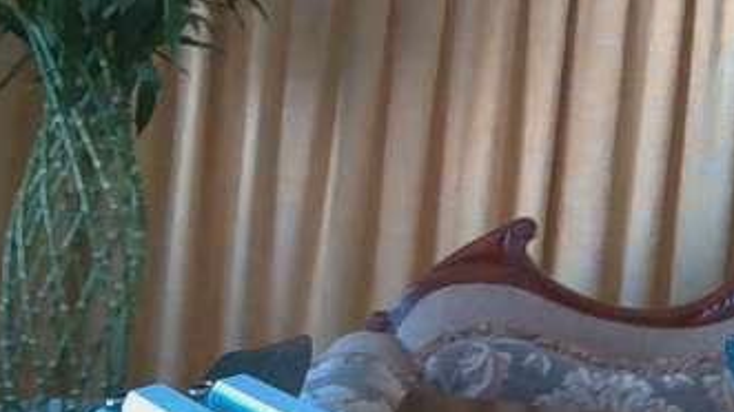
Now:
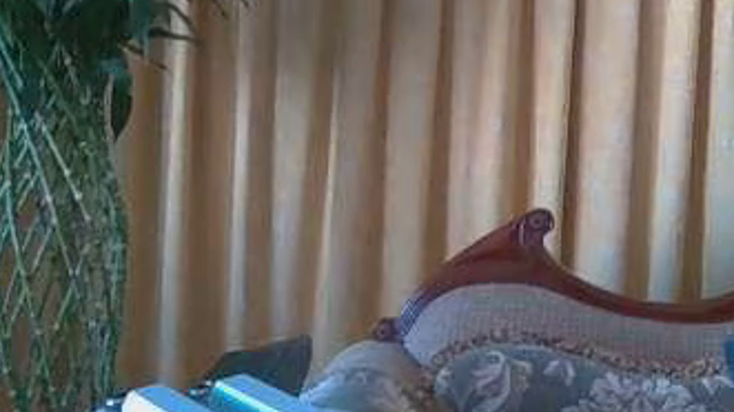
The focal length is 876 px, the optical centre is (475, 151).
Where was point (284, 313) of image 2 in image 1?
[282, 304]
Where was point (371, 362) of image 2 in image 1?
[367, 348]
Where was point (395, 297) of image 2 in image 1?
[387, 294]
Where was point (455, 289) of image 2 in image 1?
[444, 287]
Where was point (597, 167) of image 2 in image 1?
[579, 183]
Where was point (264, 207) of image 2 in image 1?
[268, 205]
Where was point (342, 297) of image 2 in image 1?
[336, 293]
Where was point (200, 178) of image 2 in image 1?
[209, 175]
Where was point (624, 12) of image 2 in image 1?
[610, 41]
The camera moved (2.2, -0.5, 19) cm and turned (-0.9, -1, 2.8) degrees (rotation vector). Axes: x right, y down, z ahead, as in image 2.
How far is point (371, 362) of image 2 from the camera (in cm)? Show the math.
In image 1: (367, 348)
Lens distortion: small
Corrected for the turn = (367, 348) rotated by (0.9, 1, -2.8) degrees = (392, 338)
Shift in y = 338 - 362 = -24 px
Pixels from centre = 338 - 151 = 187 px
Depth = (focal length · move down - pixels from centre · move ahead) / shift = (876 · (-0.5) - 187 · 19) / (-24) = (-438 - 3553) / (-24) = -3991 / (-24) = 166.3 cm
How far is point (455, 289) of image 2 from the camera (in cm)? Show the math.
In image 1: (444, 287)
Lens distortion: small
Corrected for the turn = (444, 287) rotated by (0.9, 1, -2.8) degrees = (466, 274)
Shift in y = 274 - 289 = -15 px
Pixels from centre = 274 - 151 = 123 px
Depth = (focal length · move down - pixels from centre · move ahead) / shift = (876 · (-0.5) - 123 · 19) / (-15) = (-438 - 2337) / (-15) = -2775 / (-15) = 185.0 cm
